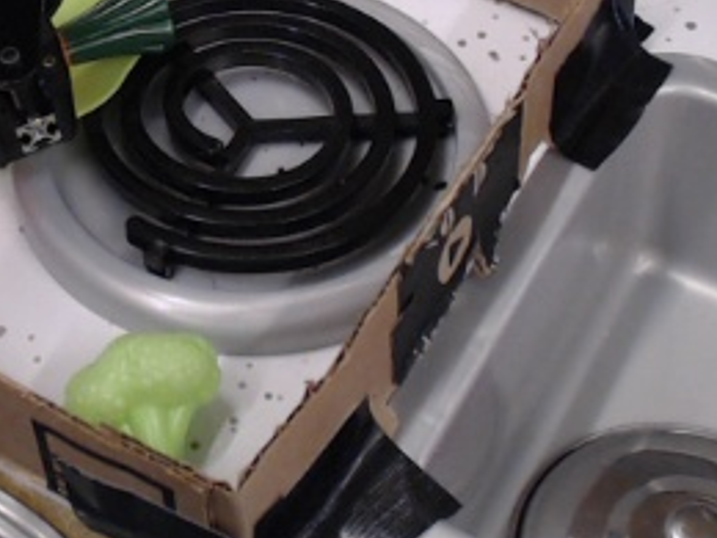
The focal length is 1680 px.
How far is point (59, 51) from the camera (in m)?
0.409
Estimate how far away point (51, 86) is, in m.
0.414
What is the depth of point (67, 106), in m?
0.422
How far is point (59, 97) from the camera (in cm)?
41.8
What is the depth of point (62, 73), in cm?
41.2
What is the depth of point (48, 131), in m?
0.401
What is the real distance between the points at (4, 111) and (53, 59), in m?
0.019
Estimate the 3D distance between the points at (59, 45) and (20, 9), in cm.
1.6
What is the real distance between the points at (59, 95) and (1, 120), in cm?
1.6
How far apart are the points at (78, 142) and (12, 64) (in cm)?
5.9
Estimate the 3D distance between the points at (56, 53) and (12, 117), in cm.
2.1
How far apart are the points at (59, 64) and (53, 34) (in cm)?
0.8
